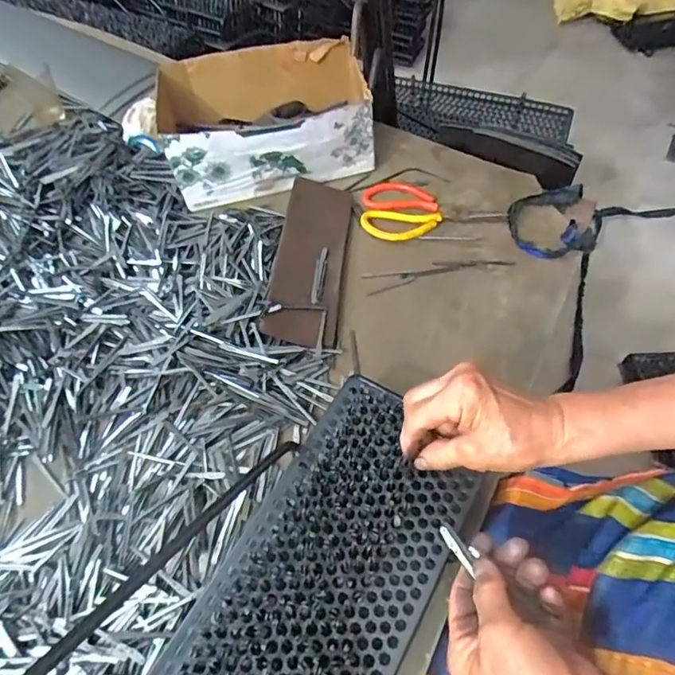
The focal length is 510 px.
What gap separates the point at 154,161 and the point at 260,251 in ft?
0.866

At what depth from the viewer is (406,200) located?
0.696 m

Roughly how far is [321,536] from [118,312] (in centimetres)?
37.2

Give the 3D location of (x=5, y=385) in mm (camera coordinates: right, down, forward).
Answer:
(-356, 52, 541)

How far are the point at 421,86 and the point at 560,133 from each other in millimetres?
286

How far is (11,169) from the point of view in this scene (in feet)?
2.503

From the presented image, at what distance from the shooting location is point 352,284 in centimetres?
63.0

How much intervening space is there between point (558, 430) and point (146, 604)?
357 millimetres

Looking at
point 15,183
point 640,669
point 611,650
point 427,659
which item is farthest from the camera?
point 15,183

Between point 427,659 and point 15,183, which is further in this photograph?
point 15,183

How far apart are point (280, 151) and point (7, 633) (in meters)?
0.585

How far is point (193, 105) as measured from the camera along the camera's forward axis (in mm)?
784

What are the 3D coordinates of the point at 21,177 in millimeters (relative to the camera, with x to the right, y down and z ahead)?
(-463, -234, 740)

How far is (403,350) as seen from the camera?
57.0 cm

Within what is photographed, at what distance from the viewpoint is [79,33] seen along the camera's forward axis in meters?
1.001

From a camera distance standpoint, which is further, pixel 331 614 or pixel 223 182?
pixel 223 182

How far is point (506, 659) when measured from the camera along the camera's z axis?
0.902 feet

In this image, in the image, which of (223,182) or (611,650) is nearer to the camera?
(611,650)

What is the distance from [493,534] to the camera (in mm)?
457

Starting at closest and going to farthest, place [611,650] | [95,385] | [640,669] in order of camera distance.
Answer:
[640,669], [611,650], [95,385]

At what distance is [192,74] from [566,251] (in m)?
0.594

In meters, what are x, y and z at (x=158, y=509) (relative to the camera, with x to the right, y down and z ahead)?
(-0.166, 0.160, 0.468)

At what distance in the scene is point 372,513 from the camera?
400mm
